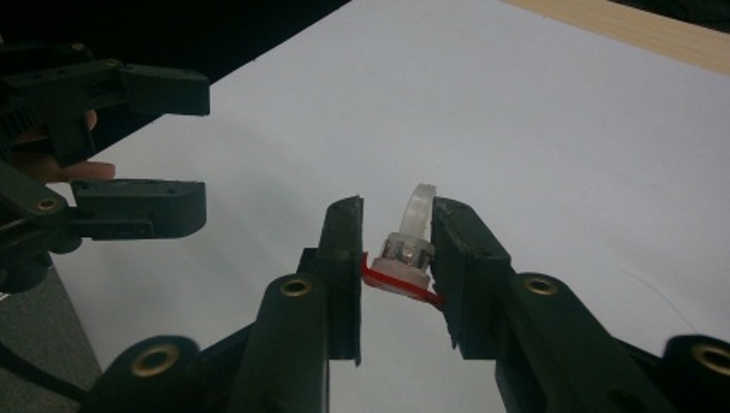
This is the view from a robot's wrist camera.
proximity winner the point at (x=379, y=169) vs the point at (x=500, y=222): the point at (x=500, y=222)
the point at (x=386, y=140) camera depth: 31.9 cm
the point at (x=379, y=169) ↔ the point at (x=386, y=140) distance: 3.3 cm
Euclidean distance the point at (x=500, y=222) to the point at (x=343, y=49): 25.6 cm
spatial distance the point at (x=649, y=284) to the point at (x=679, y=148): 12.2 cm
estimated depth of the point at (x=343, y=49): 40.1 cm
